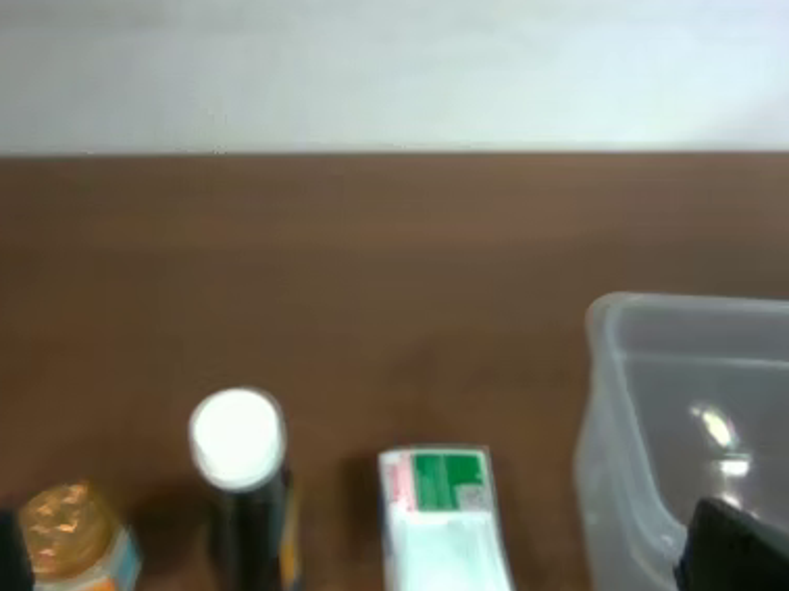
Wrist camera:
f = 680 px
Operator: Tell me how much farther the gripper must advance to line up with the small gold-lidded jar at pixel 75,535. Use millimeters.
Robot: Approx. 125 millimeters.
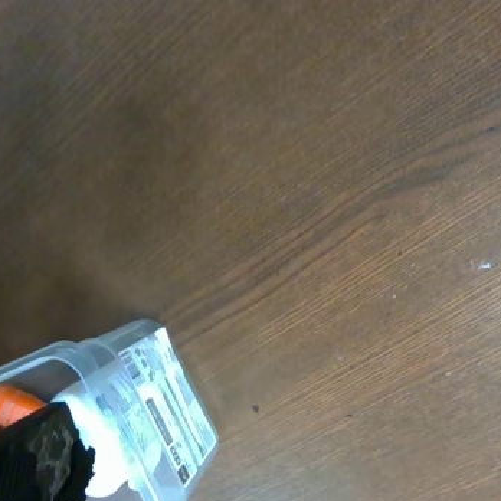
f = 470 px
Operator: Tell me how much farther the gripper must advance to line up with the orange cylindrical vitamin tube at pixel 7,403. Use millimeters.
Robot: Approx. 196 millimeters.
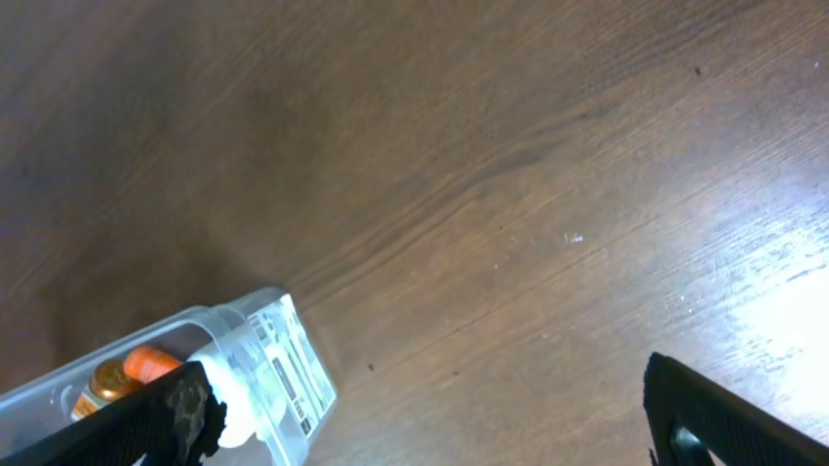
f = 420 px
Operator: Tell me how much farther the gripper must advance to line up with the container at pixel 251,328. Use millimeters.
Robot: Approx. 151 millimeters.
